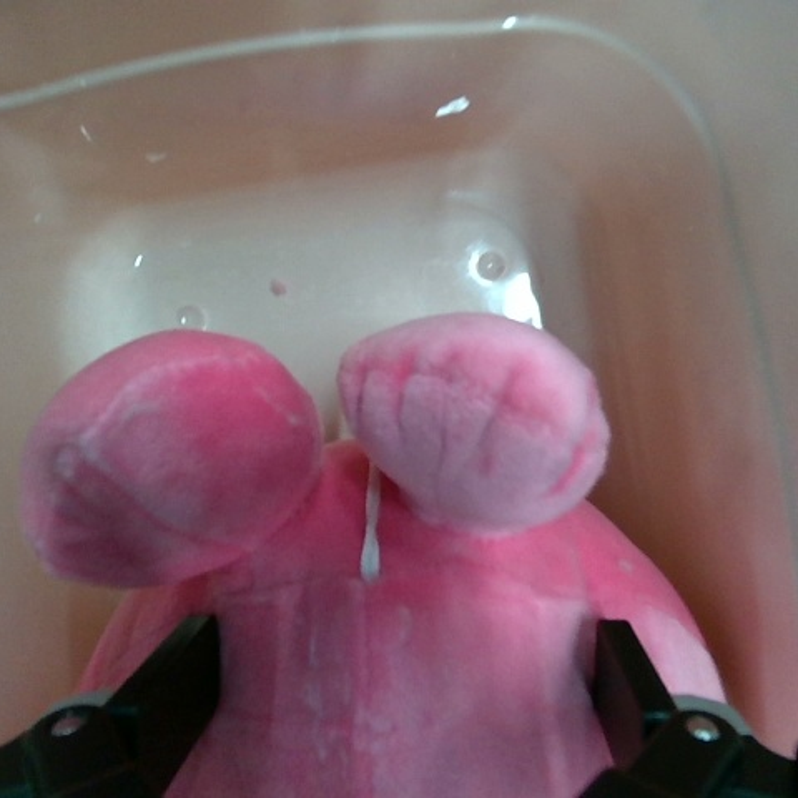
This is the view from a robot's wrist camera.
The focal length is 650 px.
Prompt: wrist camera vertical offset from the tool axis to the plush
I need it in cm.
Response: up by 2.0

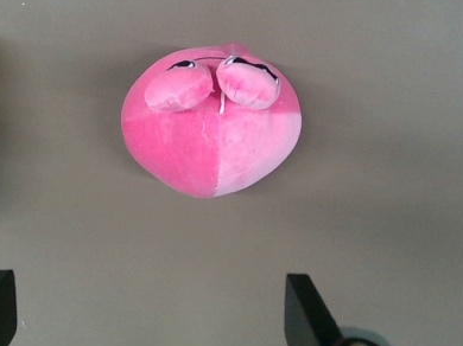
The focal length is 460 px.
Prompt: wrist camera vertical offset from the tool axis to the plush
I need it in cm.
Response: up by 3.3

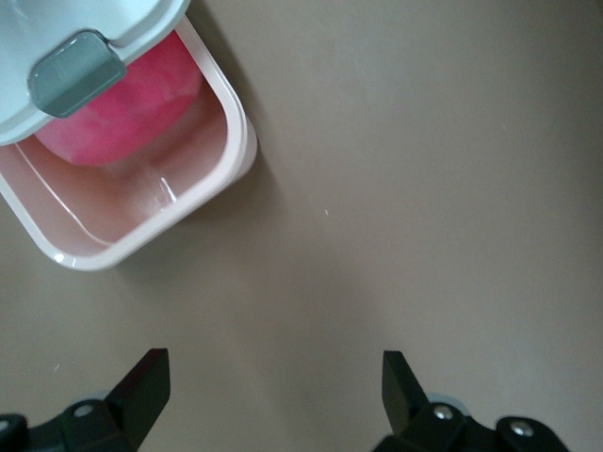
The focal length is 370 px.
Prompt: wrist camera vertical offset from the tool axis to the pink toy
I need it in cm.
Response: up by 15.8

